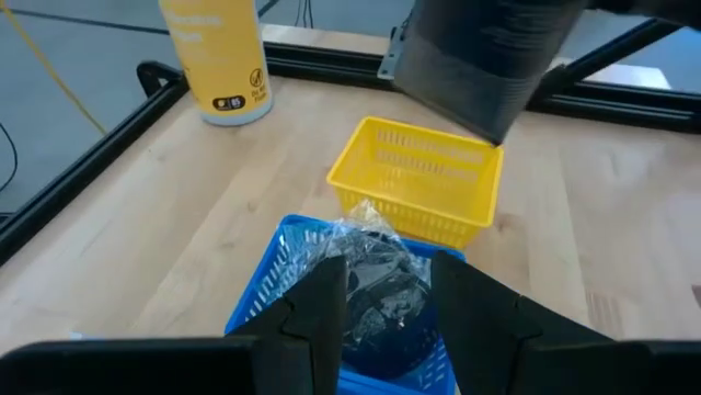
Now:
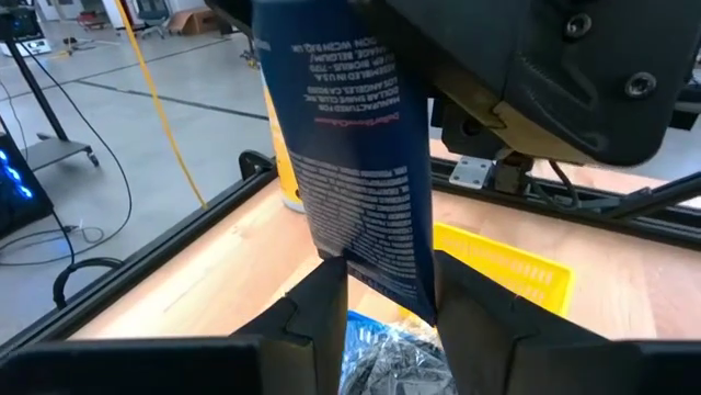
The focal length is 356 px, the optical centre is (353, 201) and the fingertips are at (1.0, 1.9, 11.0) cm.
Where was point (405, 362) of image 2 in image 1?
[355, 251]
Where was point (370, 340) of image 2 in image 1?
[317, 239]
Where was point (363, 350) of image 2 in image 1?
[310, 249]
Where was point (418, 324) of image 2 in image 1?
[364, 214]
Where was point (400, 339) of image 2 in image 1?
[347, 232]
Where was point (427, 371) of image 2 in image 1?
[377, 255]
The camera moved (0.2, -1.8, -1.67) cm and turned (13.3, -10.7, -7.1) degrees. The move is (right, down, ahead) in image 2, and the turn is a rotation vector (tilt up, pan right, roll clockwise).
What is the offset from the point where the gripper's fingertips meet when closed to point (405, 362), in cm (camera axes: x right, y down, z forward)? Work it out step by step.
Match in image 1: (355, 251)
Lens distortion: small
With the camera's turn undone = (355, 251) rotated by (-13.3, 10.7, 7.1) degrees = (413, 346)
Disparity in y = 346 - 362 = -16 px
Pixels from centre = 346 - 201 = 145 px
Depth = (focal length · move down - pixels from centre · move ahead) / disparity = (356 · (-1.8) - 145 · (-1.67)) / (-16) = (-640.8 - (-242.15)) / (-16) = -398.65 / (-16) = 24.9 cm
Right of the camera ≈ 3.7 cm
Down from the camera ≈ 11.4 cm
Offset = (right, down, depth) - fingertips = (3.7, 11.4, 24.9) - (1.0, 1.9, 11.0) = (2.7, 9.5, 13.9) cm
If I closed now, would that point be between the fingertips? no
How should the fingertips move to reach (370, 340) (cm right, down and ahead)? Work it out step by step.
Match in image 1: (317, 239)
Lens distortion: small
With the camera's turn undone = (317, 239) rotated by (-13.3, 10.7, 7.1) degrees = (374, 325)
Disparity in y = 325 - 340 = -15 px
Pixels from centre = 325 - 201 = 124 px
Depth = (focal length · move down - pixels from centre · move ahead) / disparity = (356 · (-1.8) - 124 · (-1.67)) / (-15) = (-640.8 - (-207.08)) / (-15) = -433.72 / (-15) = 28.9 cm
Right of the camera = (x - centre x) · depth / focal length = (370 - 353) · 28.9 / 356 = 1.4 cm
Down from the camera = (y - centre y) · depth / focal length = (340 - 201) · 28.9 / 356 = 11.3 cm
Offset = (right, down, depth) - fingertips = (1.4, 11.3, 28.9) - (1.0, 1.9, 11.0) = (0.4, 9.4, 17.9) cm
If I closed now, would that point be between the fingertips? no
